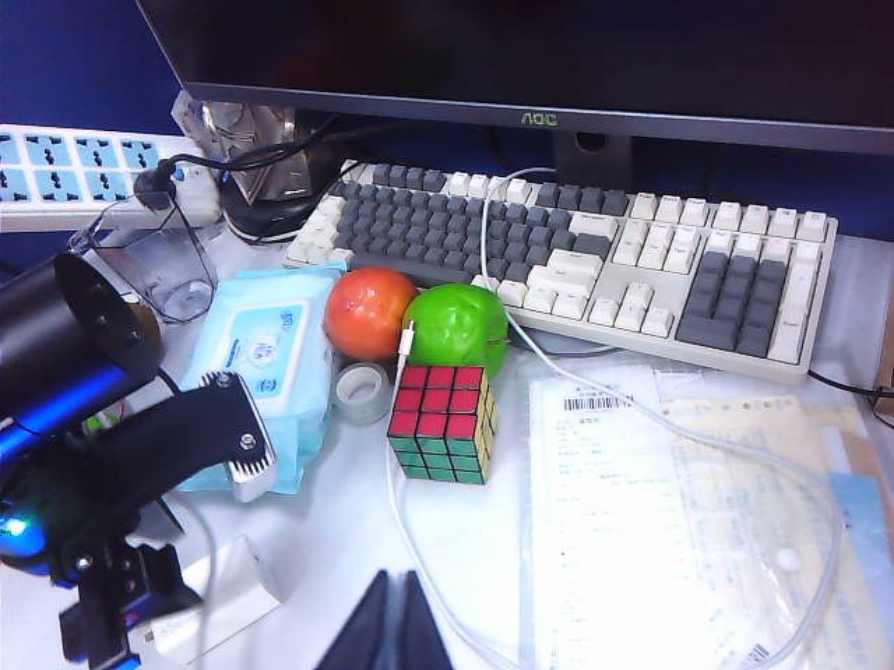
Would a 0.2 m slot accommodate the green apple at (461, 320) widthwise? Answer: yes
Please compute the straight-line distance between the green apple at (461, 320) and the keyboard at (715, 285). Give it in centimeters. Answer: 18.3
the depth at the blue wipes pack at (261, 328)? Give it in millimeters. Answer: 515
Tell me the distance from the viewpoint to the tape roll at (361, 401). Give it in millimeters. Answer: 482
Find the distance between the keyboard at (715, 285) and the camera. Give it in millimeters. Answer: 454
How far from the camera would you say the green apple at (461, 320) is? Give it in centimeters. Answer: 44.1
